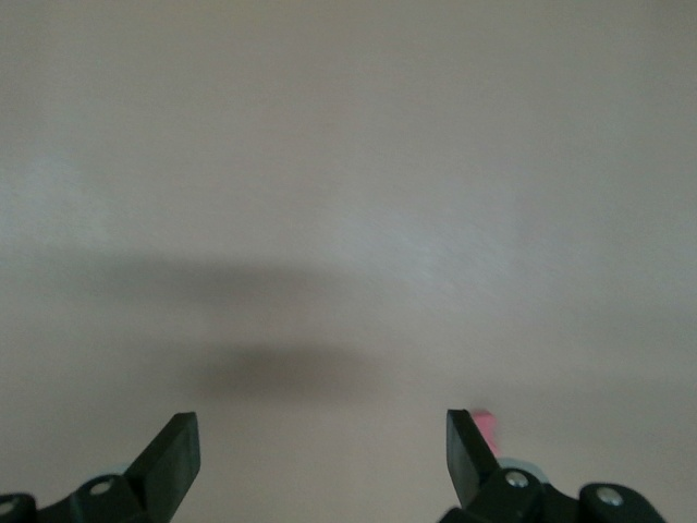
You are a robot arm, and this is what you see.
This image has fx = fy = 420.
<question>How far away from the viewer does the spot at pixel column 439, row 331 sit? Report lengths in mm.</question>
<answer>approx. 305 millimetres</answer>
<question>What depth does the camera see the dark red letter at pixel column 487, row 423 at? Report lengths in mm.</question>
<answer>approx. 302 millimetres</answer>
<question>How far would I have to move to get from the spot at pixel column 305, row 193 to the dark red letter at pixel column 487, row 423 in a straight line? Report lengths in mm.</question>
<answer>approx. 211 millimetres</answer>
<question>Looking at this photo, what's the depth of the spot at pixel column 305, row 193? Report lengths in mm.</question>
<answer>approx. 305 millimetres</answer>
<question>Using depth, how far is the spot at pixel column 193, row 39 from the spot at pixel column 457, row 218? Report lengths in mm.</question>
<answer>approx. 233 millimetres</answer>
